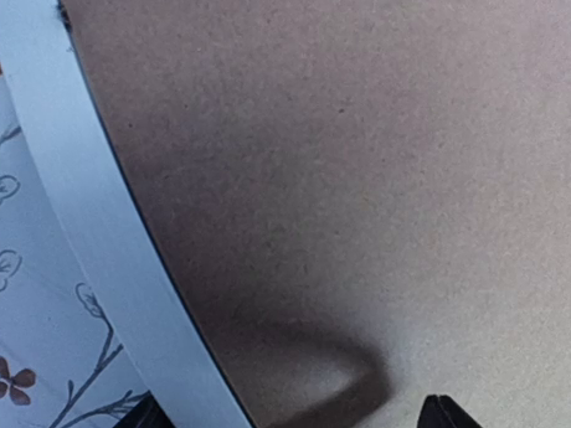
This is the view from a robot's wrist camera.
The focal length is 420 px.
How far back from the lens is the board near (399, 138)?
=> It's roughly 0.110 m from the lens.
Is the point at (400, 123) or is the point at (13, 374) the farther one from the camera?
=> That would be the point at (400, 123).
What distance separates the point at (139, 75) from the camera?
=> 0.086 m from the camera.
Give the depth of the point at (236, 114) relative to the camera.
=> Roughly 0.098 m.
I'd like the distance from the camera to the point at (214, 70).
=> About 0.095 m from the camera.
